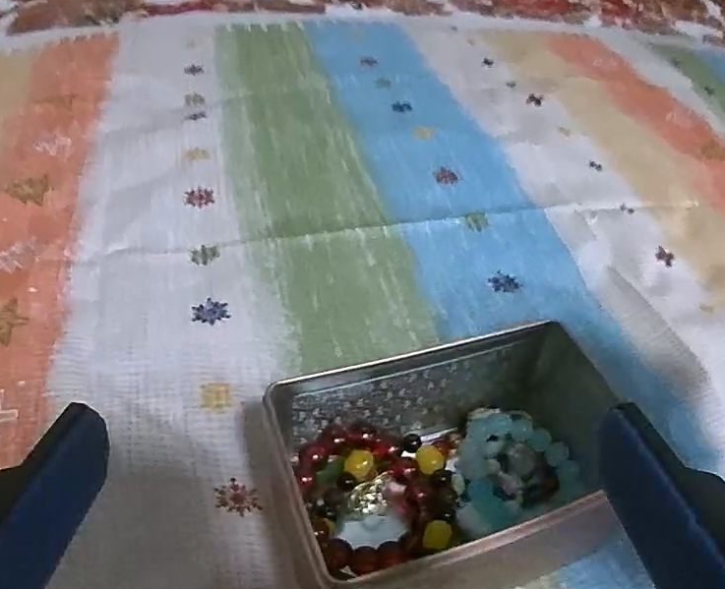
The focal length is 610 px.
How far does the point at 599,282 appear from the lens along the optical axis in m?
0.395

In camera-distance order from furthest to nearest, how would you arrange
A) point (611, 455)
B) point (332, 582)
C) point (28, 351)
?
1. point (28, 351)
2. point (332, 582)
3. point (611, 455)

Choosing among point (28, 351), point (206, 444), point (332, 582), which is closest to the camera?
point (332, 582)

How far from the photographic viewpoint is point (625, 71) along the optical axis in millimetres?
690

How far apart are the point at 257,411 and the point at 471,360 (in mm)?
110

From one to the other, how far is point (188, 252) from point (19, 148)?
0.697 feet

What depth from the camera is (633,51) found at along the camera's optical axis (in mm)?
753

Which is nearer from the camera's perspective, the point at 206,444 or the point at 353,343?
the point at 206,444

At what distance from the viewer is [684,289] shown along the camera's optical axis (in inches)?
15.63

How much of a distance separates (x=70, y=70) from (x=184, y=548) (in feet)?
1.709

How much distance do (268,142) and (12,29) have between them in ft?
1.502

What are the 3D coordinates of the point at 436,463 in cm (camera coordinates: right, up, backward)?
(3.4, -7.9, -27.3)

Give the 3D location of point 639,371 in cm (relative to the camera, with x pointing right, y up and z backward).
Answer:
(16.6, -4.8, -33.4)

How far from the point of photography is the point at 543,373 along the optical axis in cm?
28.6

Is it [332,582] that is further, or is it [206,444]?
[206,444]

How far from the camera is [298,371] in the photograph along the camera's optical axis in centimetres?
32.2

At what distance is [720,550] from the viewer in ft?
0.222

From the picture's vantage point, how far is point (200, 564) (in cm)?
23.5

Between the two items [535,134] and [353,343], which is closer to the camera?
[353,343]

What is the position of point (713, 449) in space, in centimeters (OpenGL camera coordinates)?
(19.7, -9.1, -29.2)

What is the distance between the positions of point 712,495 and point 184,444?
246 millimetres

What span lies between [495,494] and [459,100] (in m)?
0.410

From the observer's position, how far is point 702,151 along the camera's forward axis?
55.2 centimetres
